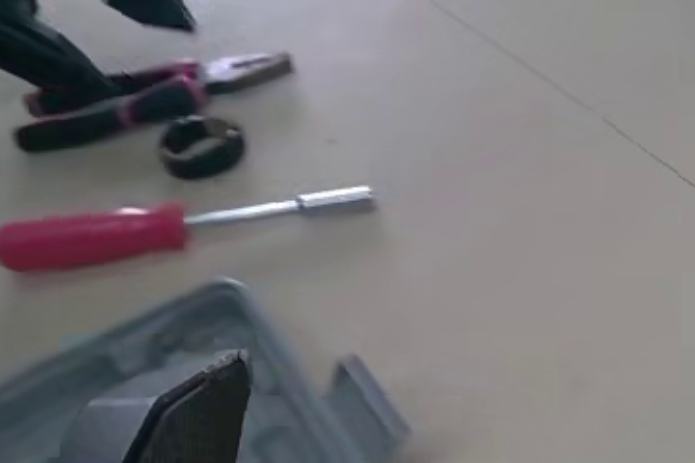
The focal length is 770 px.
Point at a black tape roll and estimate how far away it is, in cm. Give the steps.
Pixel: (201, 147)
Edges: (161, 147), (244, 147)
Apparent span = 244 - 161 = 83 px
Real span: about 4.4 cm
Depth = focal length * real span / apparent span = 770 * 4.4 / 83 = 40.8 cm
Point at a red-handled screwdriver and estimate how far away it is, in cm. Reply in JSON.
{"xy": [58, 244], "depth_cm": 34.2}
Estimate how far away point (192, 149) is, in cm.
39.9
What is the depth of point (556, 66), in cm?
41.3
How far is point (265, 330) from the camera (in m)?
0.295
